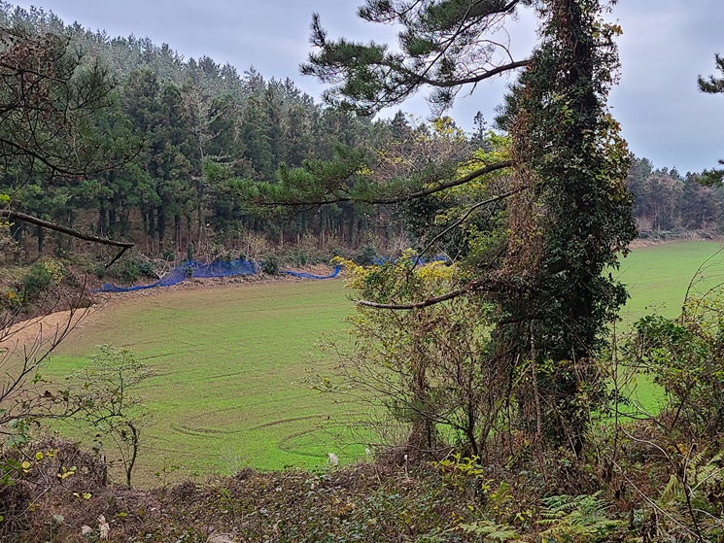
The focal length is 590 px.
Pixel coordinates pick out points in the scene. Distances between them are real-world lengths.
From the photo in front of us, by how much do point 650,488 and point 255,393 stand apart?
13.6 meters

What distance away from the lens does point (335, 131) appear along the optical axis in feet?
149

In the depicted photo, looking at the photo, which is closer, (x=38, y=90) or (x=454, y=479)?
(x=454, y=479)

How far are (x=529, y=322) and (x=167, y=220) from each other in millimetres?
34954

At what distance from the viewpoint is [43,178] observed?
29.5 m

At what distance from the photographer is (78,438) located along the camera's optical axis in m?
13.3

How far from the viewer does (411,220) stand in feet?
36.4

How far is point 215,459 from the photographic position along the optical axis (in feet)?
39.8

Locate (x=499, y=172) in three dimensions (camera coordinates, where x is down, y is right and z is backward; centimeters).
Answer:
(-177, 250, -1026)

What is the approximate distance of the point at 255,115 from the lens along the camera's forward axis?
41.1m

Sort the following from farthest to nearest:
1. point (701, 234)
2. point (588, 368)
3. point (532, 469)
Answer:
point (701, 234), point (588, 368), point (532, 469)

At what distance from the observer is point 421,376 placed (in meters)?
8.43

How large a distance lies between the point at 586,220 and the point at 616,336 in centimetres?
178

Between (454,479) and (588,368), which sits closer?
(454,479)

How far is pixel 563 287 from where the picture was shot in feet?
26.0

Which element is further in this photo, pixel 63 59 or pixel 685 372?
pixel 63 59

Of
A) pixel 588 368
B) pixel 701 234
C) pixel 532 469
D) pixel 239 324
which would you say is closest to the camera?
pixel 532 469

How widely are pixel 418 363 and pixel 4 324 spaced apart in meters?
5.27

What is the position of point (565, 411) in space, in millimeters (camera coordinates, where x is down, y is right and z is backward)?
(1778, 2584, -7054)

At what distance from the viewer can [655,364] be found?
6.28 m

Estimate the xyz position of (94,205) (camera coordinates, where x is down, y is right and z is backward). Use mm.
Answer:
(-3505, -14045, -34651)

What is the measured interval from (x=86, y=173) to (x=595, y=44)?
22.5 feet

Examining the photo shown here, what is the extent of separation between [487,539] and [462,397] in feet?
11.3
